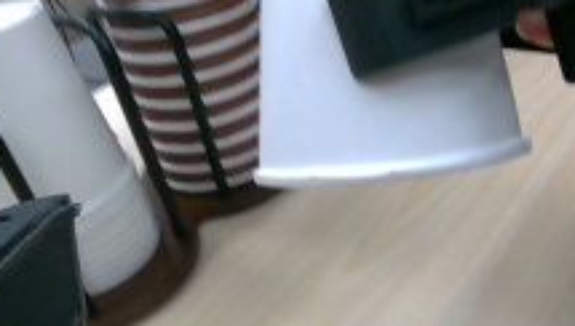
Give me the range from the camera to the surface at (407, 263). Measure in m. The surface at (407, 263) sits about 0.289 meters away.
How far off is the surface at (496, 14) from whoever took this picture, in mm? About 127 millimeters.
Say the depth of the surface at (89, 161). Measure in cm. Roughly 27.4 centimeters.
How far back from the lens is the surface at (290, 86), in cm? 15.2 centimeters or so.
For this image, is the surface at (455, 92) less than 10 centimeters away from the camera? Nope
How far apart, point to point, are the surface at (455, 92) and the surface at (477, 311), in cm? 15.0 centimeters or so.
